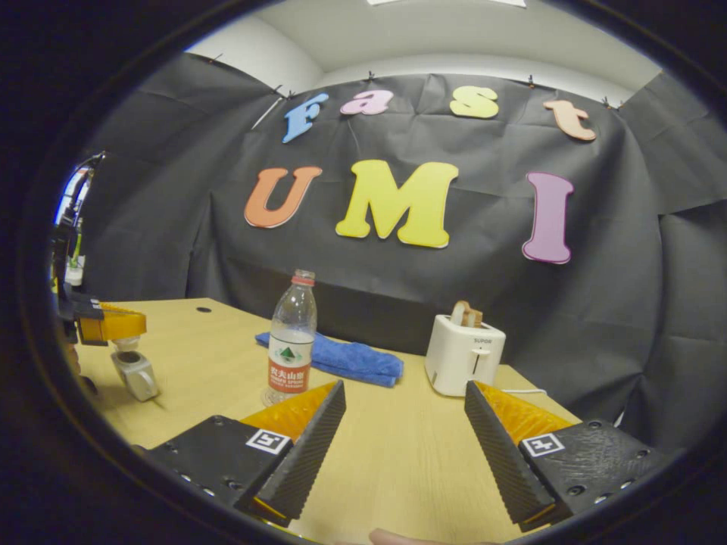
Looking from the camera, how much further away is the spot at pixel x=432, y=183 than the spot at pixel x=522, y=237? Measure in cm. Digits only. 13.3
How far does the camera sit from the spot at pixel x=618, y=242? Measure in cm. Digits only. 40.1
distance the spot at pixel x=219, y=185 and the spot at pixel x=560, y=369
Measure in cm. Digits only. 168.6
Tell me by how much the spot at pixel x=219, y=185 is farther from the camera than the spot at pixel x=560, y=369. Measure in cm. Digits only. 57.2
